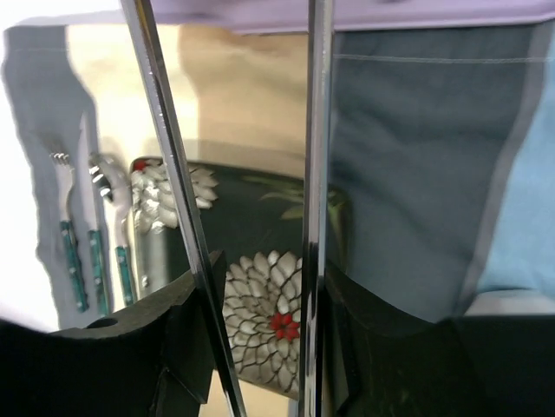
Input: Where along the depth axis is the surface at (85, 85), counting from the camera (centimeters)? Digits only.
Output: 29.4
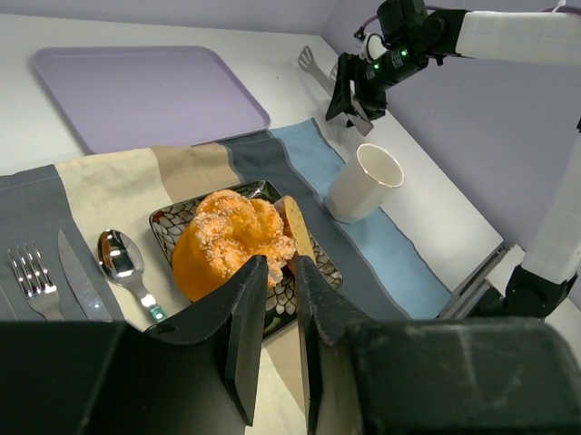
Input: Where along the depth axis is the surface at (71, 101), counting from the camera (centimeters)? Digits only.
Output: 46.8
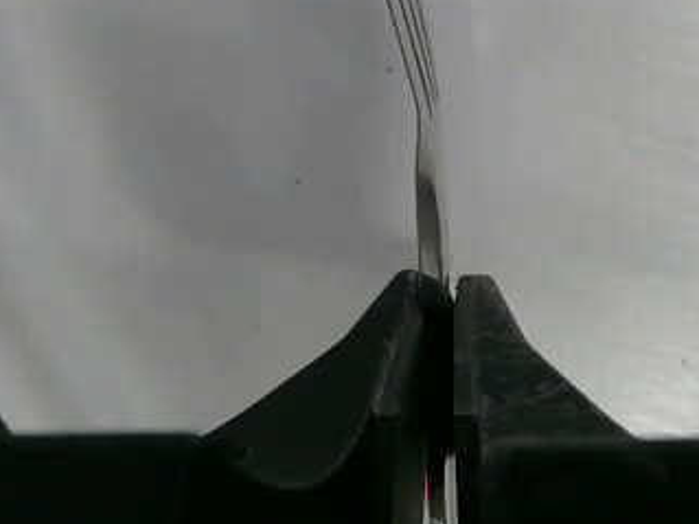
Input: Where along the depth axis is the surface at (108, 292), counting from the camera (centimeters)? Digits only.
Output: 19.8
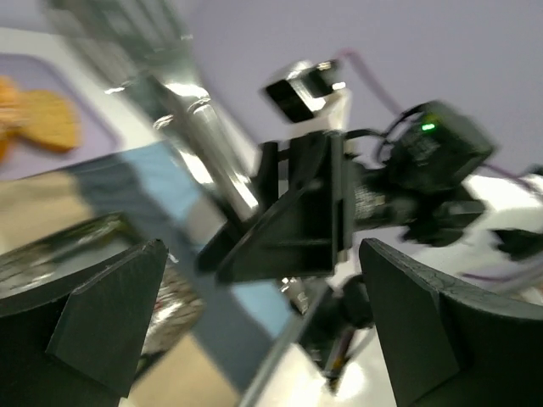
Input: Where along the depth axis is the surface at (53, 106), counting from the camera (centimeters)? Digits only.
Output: 49.7
